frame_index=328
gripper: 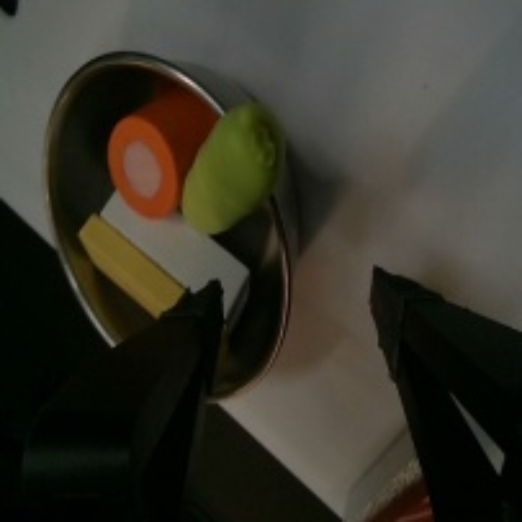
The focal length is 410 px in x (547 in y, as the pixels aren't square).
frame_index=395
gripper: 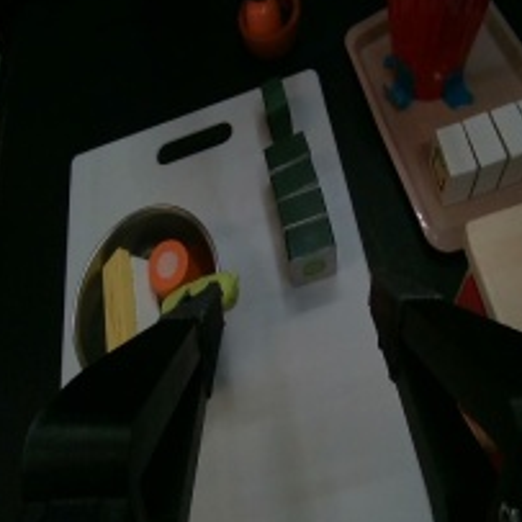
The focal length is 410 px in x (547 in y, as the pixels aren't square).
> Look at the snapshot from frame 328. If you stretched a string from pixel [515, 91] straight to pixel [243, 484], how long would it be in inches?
9.9 in.
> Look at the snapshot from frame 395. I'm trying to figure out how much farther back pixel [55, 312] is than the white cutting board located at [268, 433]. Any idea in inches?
3.5 in.
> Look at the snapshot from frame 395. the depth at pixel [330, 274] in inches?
13.4 in.
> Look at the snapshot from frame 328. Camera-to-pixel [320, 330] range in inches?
8.5 in.
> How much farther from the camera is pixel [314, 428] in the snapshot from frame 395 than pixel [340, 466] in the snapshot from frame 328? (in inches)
2.2 in.
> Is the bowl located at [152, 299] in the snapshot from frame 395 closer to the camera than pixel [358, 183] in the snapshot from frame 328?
No.
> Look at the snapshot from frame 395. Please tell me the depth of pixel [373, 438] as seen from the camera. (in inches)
11.4 in.
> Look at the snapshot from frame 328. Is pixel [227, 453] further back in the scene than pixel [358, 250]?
Yes.
